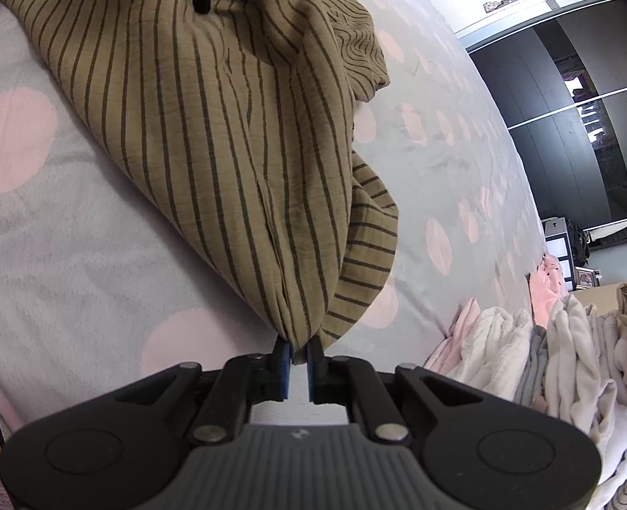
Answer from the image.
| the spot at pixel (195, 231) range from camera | 120 mm |
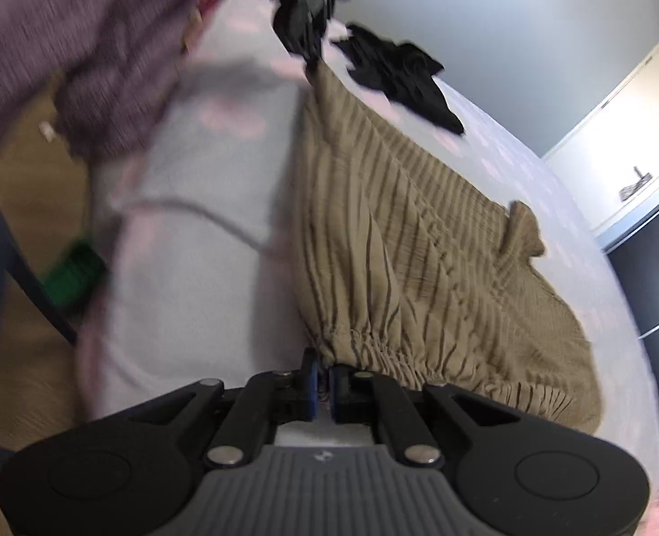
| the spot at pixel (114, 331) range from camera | 141 mm |
